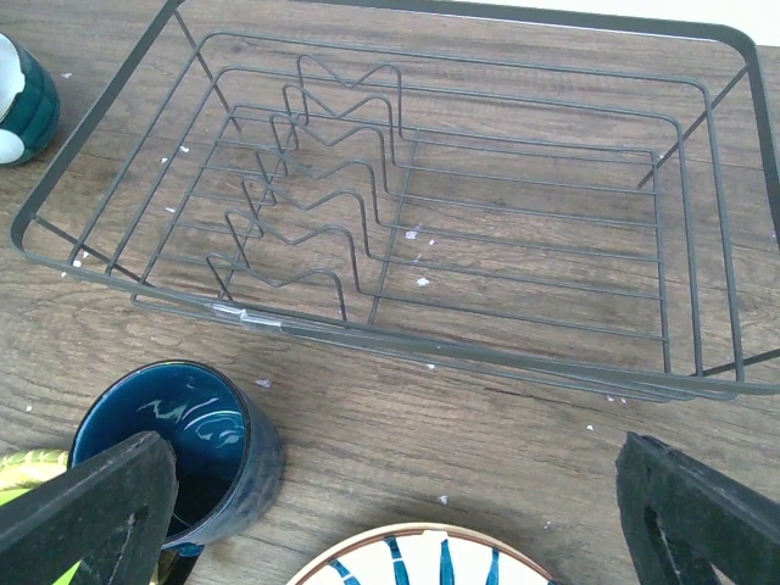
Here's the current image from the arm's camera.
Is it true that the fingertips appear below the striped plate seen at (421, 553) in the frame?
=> no
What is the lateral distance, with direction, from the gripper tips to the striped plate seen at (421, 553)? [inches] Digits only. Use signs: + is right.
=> 0.6
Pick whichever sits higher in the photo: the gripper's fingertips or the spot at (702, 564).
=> the gripper's fingertips
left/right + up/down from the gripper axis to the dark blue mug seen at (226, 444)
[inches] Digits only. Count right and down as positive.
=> -4.2, 5.8
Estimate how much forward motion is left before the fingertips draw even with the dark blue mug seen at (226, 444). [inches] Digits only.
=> 6.4
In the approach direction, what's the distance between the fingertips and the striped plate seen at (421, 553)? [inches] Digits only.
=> 3.8
